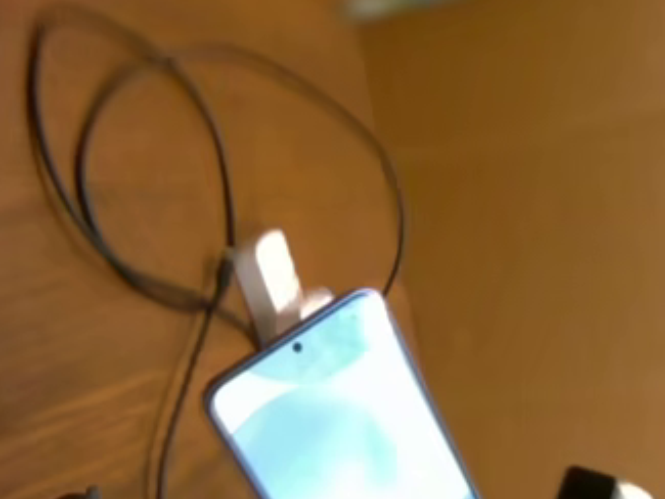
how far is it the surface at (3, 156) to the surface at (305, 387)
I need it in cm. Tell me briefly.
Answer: Roughly 23.3 centimetres.
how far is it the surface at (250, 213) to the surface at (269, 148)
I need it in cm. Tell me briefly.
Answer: Roughly 8.9 centimetres.
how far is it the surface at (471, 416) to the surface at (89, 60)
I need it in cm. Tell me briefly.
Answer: Roughly 73.3 centimetres.
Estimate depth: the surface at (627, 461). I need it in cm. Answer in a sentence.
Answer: The camera is 89.3 centimetres from the surface at (627, 461).
